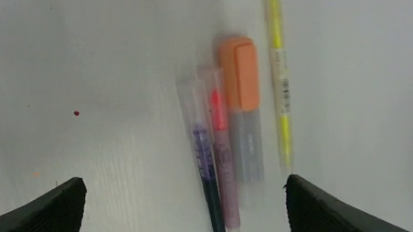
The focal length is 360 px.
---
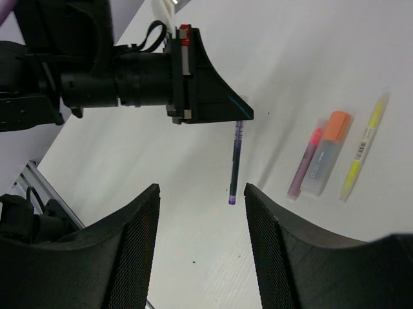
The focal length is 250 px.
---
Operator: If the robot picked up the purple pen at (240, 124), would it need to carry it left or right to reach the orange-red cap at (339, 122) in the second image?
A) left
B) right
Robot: B
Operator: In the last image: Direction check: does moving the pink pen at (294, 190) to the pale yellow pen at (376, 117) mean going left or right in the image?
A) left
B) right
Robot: B
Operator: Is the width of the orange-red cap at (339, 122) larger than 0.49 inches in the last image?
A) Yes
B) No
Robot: A
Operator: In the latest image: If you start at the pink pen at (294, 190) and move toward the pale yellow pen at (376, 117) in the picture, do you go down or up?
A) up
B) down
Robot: A
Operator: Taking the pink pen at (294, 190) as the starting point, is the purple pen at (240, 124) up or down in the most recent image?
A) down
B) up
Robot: B
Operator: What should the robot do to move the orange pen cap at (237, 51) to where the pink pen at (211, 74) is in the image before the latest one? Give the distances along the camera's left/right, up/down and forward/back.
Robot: Left: 0.6 inches, down: 0.5 inches, forward: 0.4 inches
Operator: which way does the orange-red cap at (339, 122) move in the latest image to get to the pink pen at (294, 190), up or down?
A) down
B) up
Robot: A
